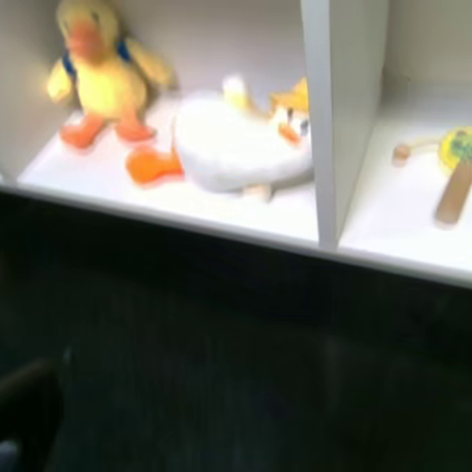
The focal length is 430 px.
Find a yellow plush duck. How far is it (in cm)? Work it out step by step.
Pixel: (104, 58)
Edge pixels: (51, 74), (173, 74)
Apparent size = 173 - 51 = 122 px
Physical size ~ 11.6 cm
Depth = focal length * physical size / apparent size = 430 * 11.6 / 122 = 40.9 cm
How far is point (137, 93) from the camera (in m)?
0.420
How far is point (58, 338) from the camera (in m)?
0.401
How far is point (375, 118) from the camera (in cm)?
38.6
